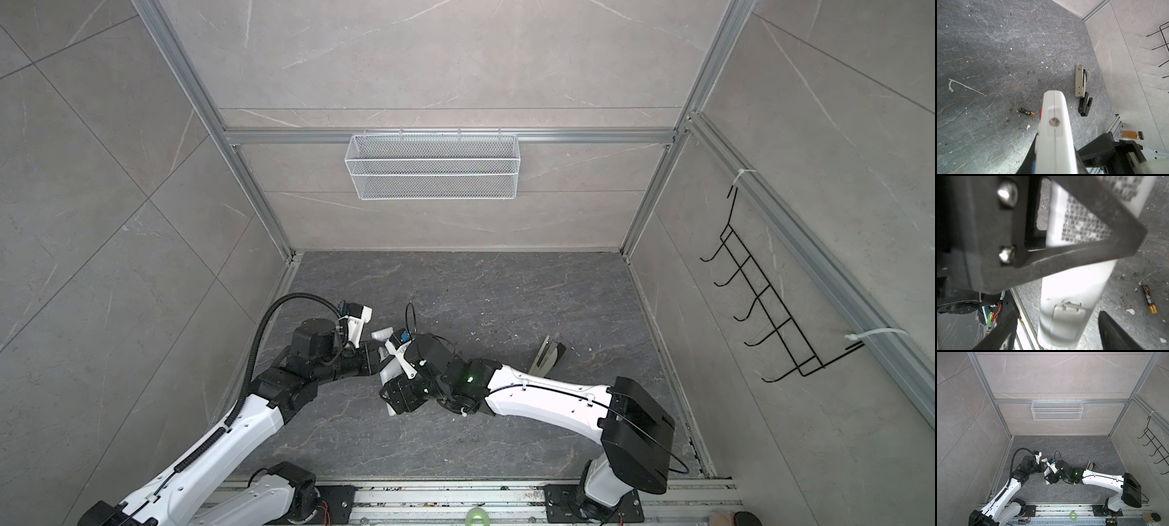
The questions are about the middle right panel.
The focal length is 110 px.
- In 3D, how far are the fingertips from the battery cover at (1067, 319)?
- 1.0cm.
